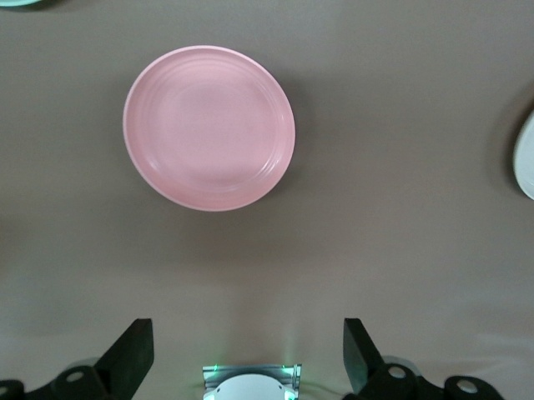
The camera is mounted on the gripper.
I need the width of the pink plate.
My estimate is 19.5 centimetres.
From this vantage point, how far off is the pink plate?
Estimated at 39.1 centimetres.
